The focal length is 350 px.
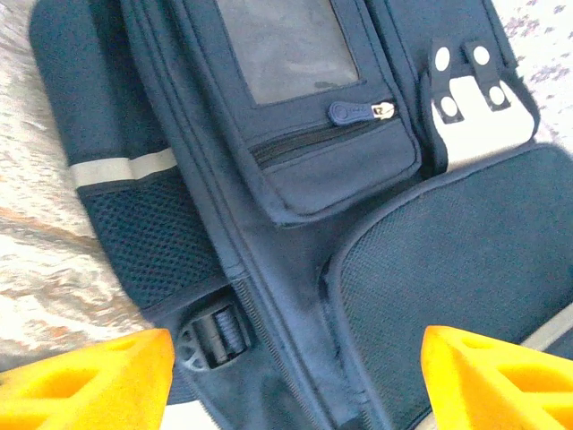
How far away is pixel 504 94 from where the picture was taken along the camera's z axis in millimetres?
270

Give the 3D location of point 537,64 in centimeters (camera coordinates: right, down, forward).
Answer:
(38.4, -22.7, 52.6)

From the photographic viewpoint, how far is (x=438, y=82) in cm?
23.6

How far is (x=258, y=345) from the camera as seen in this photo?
19.3 centimetres

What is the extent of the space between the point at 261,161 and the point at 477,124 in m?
0.169

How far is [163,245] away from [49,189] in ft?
0.232

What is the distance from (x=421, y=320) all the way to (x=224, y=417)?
0.122m

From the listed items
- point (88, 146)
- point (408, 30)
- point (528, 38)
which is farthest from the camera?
point (528, 38)

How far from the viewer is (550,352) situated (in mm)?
191

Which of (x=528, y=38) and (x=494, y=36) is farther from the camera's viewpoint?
(x=528, y=38)

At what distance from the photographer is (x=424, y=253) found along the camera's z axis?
7.32 inches

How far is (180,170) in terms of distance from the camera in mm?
166

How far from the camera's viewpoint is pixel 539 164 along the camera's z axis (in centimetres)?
24.8

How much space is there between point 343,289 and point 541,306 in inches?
5.38

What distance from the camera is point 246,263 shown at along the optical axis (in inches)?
6.59

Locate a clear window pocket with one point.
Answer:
[286, 45]

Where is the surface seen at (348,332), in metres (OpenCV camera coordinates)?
(0.029, 0.053, 0.156)

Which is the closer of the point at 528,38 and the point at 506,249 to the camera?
the point at 506,249
